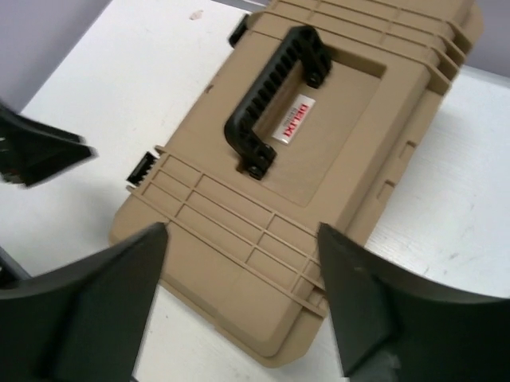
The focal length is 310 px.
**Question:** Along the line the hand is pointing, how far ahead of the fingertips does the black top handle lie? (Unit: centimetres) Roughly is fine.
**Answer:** Something like 23 cm.

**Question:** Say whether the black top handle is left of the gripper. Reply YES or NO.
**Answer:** NO

